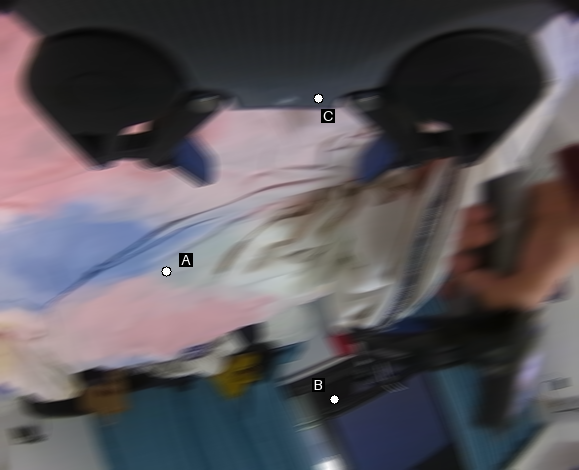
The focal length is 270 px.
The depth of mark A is 33.2 centimeters.
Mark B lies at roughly 162.7 centimeters from the camera.
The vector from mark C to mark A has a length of 32.9 centimeters.
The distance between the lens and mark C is 5.6 centimeters.
